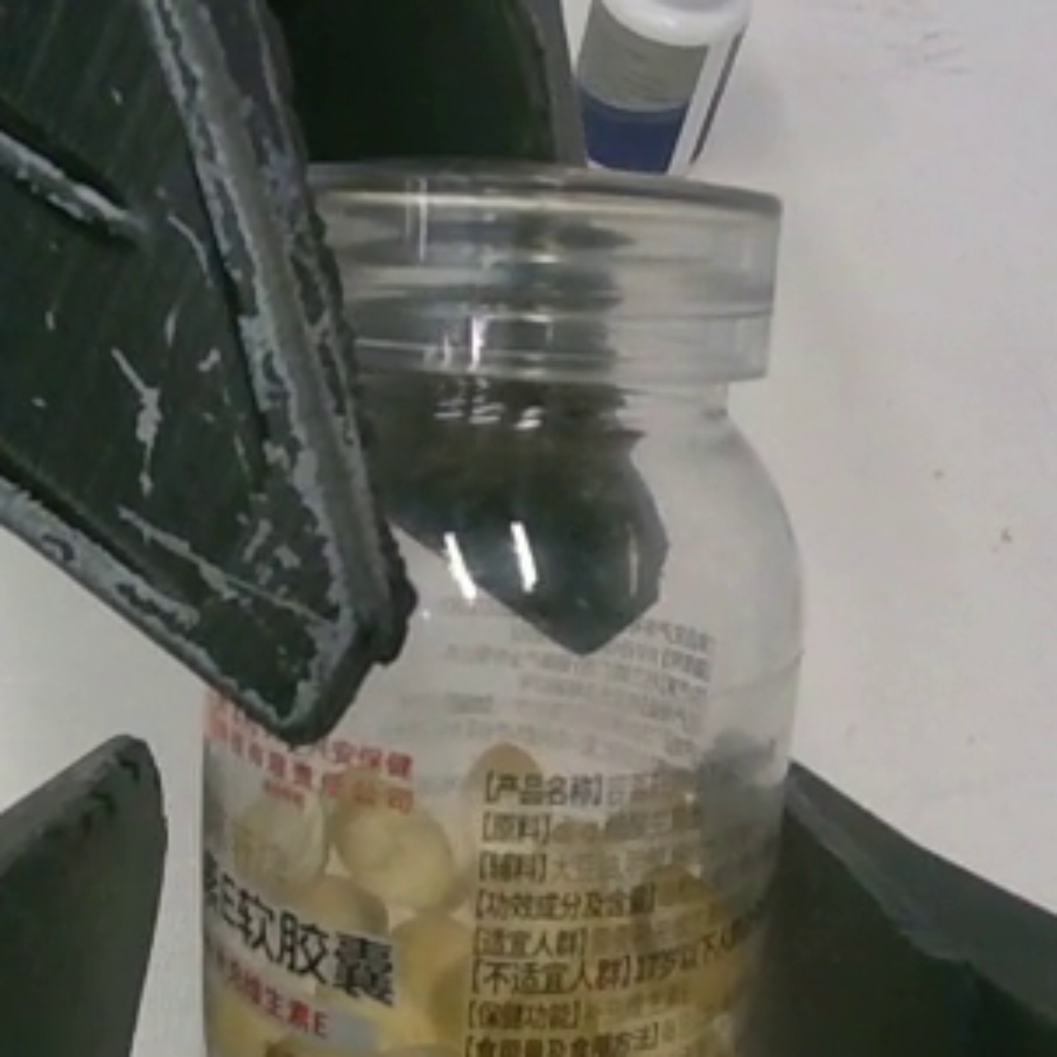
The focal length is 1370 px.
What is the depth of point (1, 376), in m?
0.100
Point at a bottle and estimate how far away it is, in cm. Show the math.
Pixel: (670, 12)
Endpoints: (592, 4), (738, 53)
Size in pixels = sqrt((738 - 592)^2 + (53 - 4)^2) = 154 px
Physical size: about 4.9 cm
Distance = focal length * physical size / size in pixels = 1370 * 4.9 / 154 = 43.6 cm
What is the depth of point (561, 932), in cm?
10.1
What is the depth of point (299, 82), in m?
0.145
